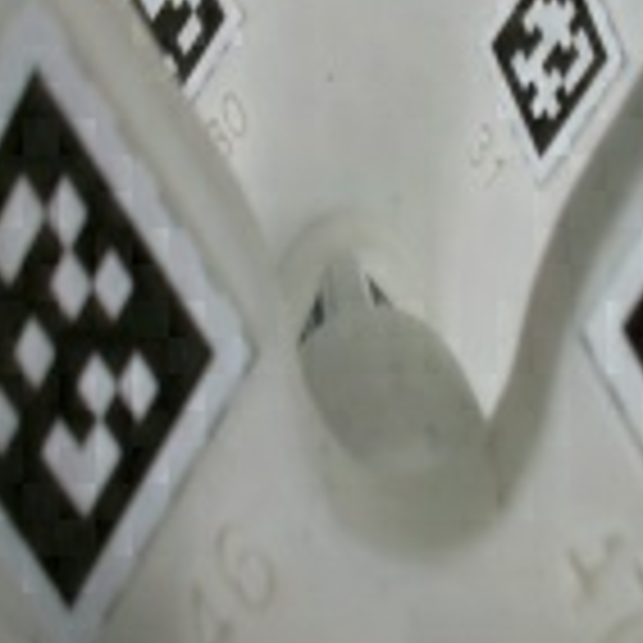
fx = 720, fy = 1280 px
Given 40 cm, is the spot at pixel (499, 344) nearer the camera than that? yes
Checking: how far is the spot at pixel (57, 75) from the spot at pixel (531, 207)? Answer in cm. Somewhere around 14 cm.
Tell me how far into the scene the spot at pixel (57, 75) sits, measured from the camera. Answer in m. The depth is 0.06 m.
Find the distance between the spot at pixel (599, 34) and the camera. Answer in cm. I'd say 17 cm.
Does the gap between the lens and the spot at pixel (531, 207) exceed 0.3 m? no
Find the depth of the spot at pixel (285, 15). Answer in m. It's roughly 0.17 m from the lens.
